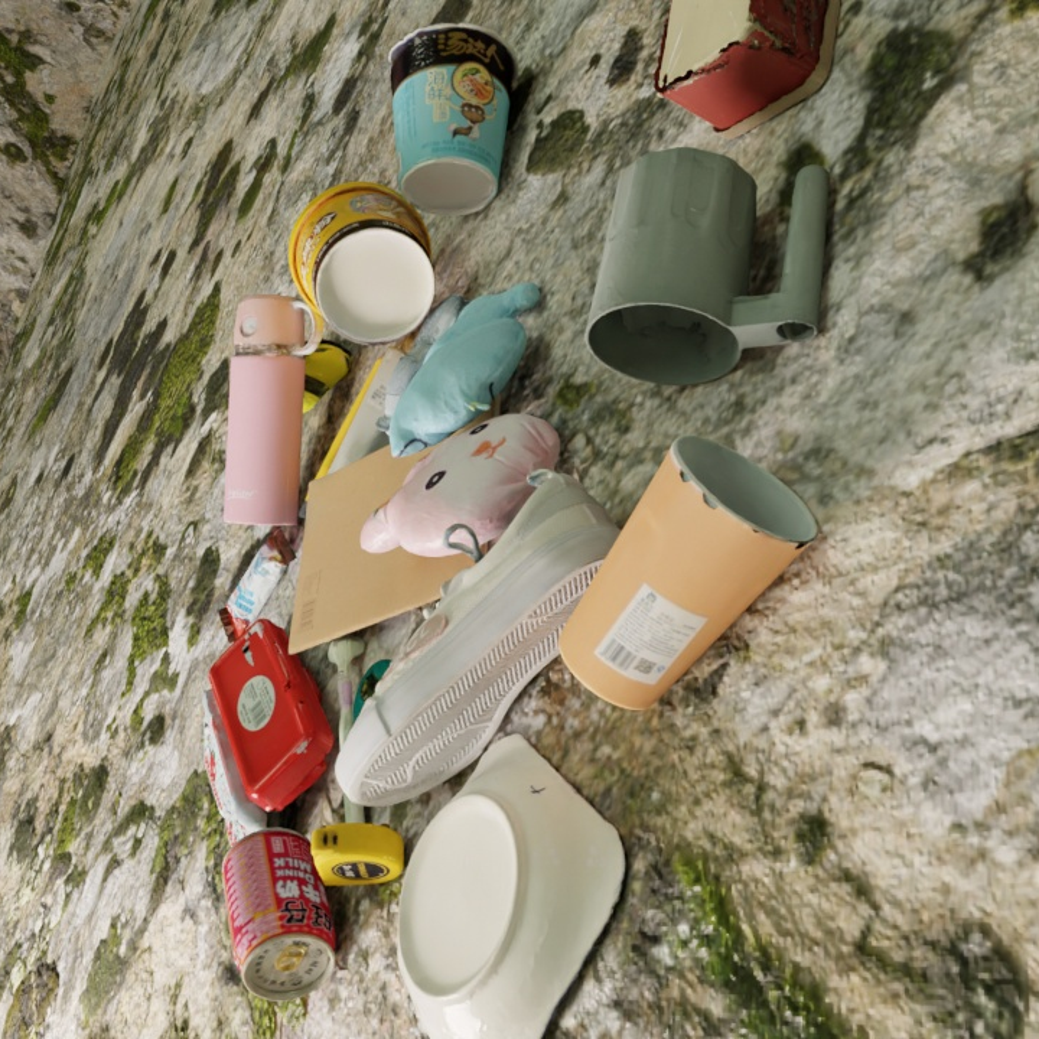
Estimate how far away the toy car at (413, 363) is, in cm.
101.4
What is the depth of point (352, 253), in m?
1.00
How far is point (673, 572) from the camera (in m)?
0.60
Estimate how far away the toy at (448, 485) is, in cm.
85.3
